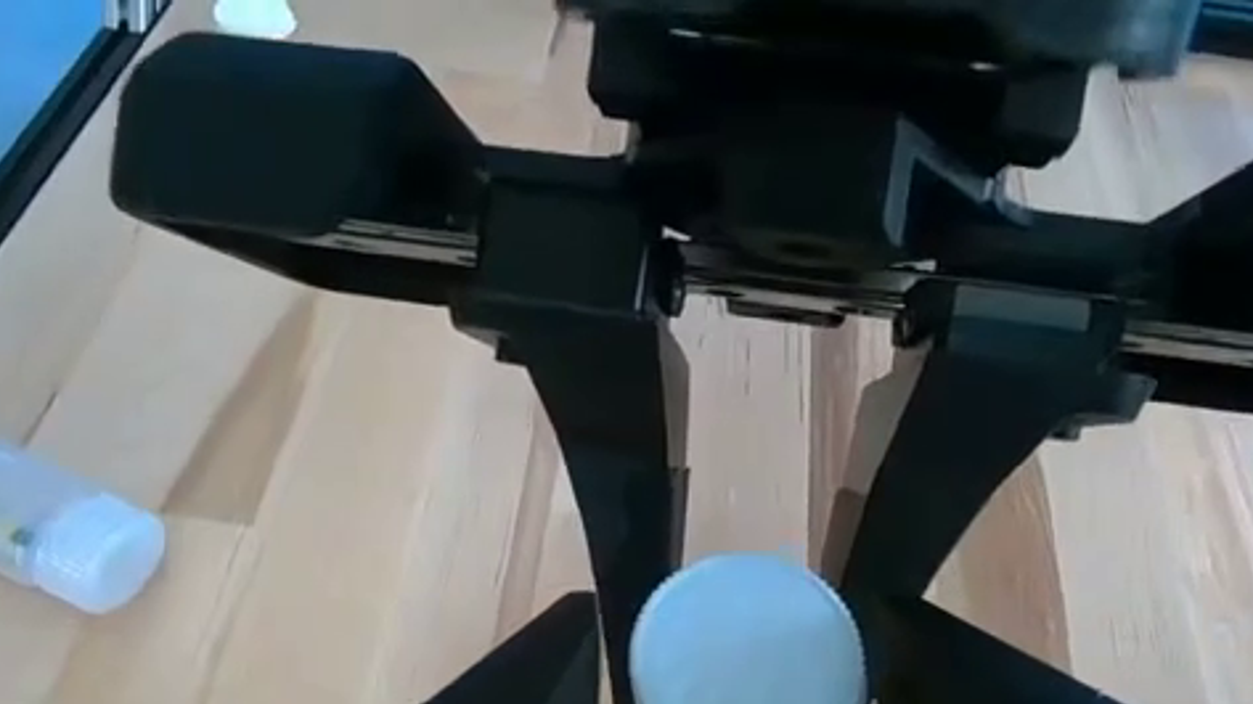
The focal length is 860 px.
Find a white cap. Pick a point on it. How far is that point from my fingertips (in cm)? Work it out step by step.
Where the fingertips would meet: pixel (752, 626), depth ≈ 10.9 cm
White cap: pixel (101, 538), depth ≈ 24.4 cm
Forward = object depth − fingertip depth = 24.4 − 10.9 = 13.5 cm
Right of the fingertips ≈ -17.4 cm
Down from the fingertips ≈ -0.2 cm
Distance = √(forward² + right² + down²) = √(13.5² + (-17.4)² + (-0.2)²) = 22.0 cm
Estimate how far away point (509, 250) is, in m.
0.112
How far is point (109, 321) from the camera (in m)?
0.312
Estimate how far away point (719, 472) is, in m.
0.303
